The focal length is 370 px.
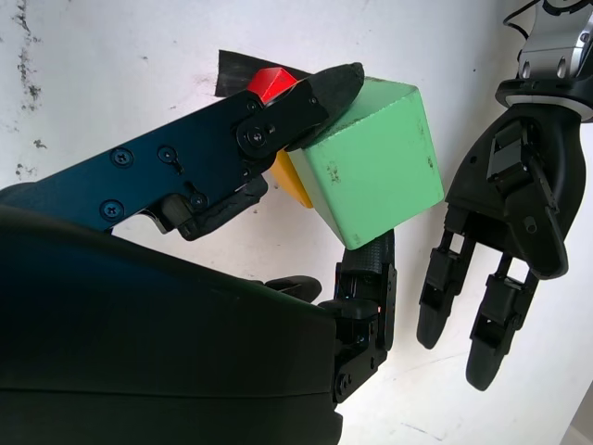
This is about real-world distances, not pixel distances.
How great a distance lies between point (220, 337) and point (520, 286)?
21.5 centimetres

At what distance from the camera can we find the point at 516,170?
0.190m

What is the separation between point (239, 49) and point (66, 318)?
233 mm

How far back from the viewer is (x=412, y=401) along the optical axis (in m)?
0.472

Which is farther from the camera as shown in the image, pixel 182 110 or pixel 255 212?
pixel 255 212

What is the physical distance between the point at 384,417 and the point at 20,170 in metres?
0.462

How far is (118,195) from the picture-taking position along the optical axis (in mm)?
72

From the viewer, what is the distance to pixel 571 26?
0.197 metres

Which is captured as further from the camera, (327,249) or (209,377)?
(327,249)

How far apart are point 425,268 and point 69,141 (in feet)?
1.101

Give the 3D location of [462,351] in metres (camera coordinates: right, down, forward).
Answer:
(0.208, 0.168, 0.475)

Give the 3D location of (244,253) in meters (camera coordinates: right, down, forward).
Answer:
(-0.050, 0.025, 0.302)

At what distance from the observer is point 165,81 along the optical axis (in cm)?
23.2

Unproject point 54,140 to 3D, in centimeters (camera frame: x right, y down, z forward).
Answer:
(-15.4, -5.1, 22.2)

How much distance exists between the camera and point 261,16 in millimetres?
240

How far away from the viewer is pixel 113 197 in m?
0.071

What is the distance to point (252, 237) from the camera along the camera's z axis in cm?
29.9

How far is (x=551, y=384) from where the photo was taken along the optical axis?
609 mm

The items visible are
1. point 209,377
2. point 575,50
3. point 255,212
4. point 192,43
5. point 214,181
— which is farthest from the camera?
point 255,212

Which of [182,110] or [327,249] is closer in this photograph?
[182,110]

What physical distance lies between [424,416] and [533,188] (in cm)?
42.4

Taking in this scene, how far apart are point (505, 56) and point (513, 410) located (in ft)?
1.816

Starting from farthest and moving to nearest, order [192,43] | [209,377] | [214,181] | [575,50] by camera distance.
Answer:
[192,43] → [575,50] → [214,181] → [209,377]
